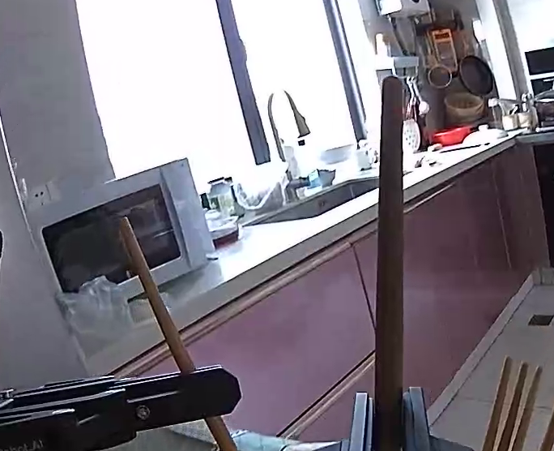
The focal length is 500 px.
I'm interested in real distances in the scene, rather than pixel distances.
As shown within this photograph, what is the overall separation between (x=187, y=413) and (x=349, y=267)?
1085 millimetres

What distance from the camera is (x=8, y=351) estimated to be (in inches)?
23.39

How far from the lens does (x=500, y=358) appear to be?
178.2 centimetres

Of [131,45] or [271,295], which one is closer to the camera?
[271,295]

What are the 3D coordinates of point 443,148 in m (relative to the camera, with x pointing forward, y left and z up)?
(2.244, -0.772, 0.374)

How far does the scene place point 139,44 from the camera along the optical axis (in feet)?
5.298

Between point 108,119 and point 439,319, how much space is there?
1265 millimetres

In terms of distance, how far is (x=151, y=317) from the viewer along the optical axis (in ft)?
2.714

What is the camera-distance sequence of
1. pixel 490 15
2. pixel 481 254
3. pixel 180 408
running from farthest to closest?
pixel 490 15 > pixel 481 254 > pixel 180 408

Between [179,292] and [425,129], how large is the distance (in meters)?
1.880

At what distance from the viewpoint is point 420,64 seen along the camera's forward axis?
2.543 m

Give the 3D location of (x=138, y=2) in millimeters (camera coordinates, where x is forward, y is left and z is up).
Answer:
(1615, 523, 793)

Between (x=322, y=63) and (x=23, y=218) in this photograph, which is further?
(x=322, y=63)

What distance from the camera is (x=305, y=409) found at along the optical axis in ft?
3.558

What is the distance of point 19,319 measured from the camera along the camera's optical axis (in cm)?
61.2

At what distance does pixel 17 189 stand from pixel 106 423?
1.861 feet

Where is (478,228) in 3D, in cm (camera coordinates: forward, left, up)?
(182.7, -77.8, -0.2)

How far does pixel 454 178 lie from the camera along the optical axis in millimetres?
1713

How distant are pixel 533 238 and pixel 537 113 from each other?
2.085ft

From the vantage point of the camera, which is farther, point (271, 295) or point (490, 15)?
point (490, 15)

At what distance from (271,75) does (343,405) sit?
144.1 cm

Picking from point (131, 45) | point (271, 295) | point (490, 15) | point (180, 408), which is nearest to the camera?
point (180, 408)

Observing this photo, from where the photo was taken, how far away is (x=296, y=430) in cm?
105.7
